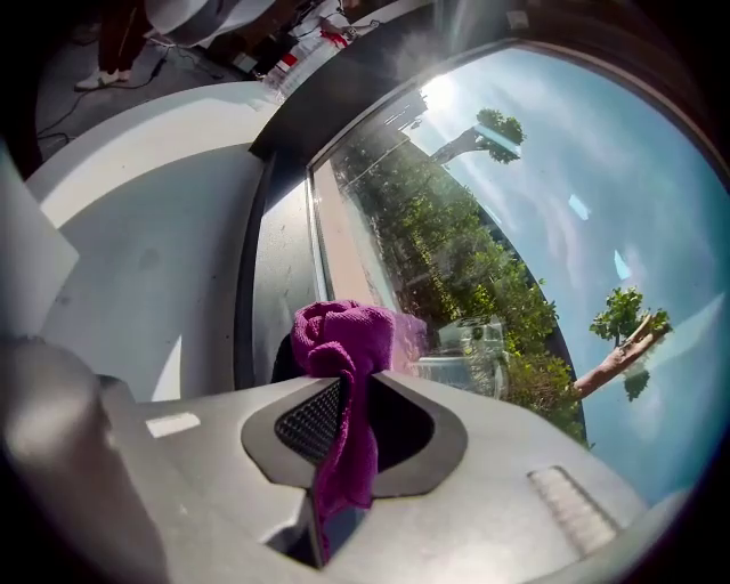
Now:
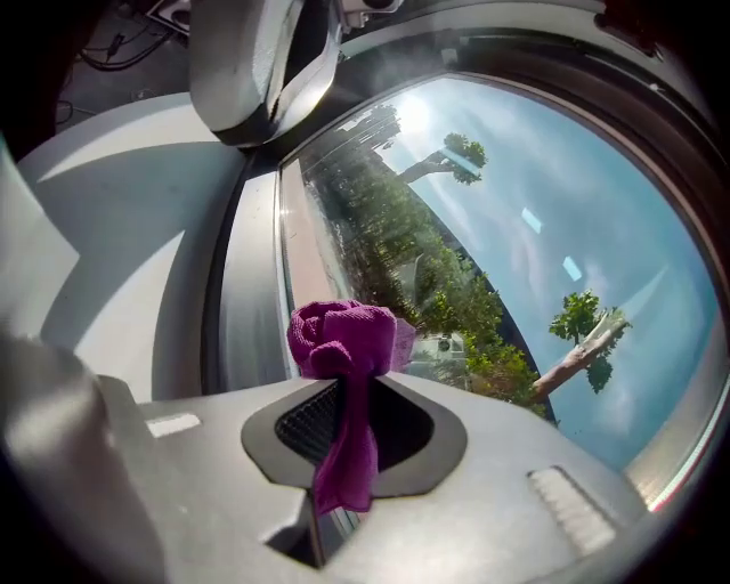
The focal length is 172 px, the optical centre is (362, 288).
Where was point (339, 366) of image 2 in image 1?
on the gripper
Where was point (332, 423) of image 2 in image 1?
on the gripper
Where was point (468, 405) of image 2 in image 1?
on the gripper
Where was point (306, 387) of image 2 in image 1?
on the gripper
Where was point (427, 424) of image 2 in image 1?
on the gripper
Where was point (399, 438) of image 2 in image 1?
on the gripper
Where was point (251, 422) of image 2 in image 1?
on the gripper
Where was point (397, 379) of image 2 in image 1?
on the gripper
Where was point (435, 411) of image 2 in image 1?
on the gripper
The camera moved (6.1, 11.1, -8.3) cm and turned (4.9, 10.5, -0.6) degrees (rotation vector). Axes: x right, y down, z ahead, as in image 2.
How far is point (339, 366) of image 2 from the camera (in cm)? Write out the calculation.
In image 1: it moves with the camera, so can't triangulate
Depth by eye ≈ 9.7 cm
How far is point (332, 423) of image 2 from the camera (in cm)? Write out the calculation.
In image 1: it moves with the camera, so can't triangulate
Depth by eye ≈ 8.8 cm
